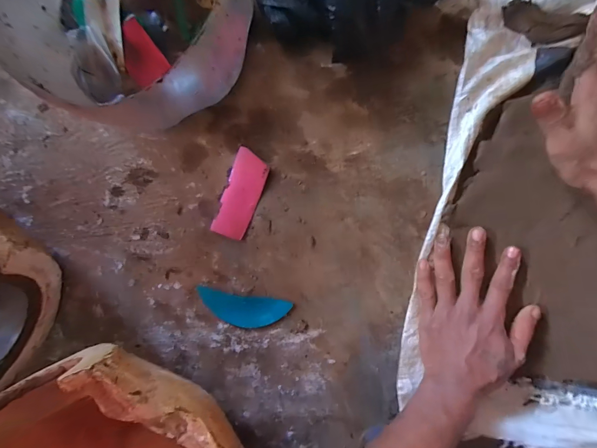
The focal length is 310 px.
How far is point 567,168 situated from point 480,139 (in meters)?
0.088

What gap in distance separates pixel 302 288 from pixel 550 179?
1.029ft

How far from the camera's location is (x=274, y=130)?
1.245ft

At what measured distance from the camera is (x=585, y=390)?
385mm

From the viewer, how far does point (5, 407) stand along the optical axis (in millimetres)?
303

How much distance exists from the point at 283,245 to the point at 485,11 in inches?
13.65

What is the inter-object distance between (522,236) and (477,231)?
0.056 meters

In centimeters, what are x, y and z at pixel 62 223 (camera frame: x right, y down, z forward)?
(-30.1, -0.1, 39.8)

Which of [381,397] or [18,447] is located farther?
[381,397]

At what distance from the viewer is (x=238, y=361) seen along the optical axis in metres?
0.418

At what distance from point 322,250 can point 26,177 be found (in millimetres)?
398

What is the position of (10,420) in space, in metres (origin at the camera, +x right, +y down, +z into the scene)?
(-0.283, 0.193, 0.306)

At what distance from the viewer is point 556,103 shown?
29.9 centimetres

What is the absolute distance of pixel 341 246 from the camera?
39.3 cm

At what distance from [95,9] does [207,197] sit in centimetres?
23.7

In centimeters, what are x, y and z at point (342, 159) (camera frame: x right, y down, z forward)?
(5.4, -7.9, 37.9)

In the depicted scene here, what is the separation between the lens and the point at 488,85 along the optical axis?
0.353 metres

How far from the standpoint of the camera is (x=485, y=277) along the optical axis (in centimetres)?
37.4

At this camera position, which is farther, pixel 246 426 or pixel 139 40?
pixel 246 426

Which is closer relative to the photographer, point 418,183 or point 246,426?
point 418,183

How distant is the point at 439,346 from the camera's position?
1.196ft
